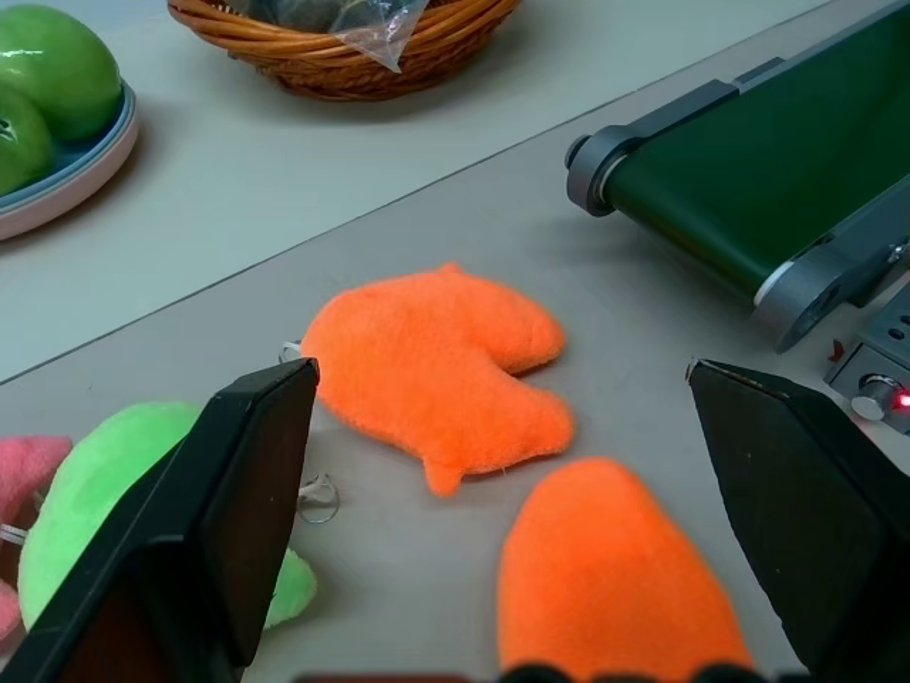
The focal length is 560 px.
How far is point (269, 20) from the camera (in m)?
0.36
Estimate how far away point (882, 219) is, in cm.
20.4
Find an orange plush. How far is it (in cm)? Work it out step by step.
Position in the image: (610, 569)
Edge pixels: (499, 569), (710, 569)
Span in pixels = 710 - 499 = 211 px
Actual span ~ 6.3 cm
Depth = focal length * actual span / span in pixels = 560 * 6.3 / 211 = 16.7 cm
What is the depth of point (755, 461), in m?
0.08
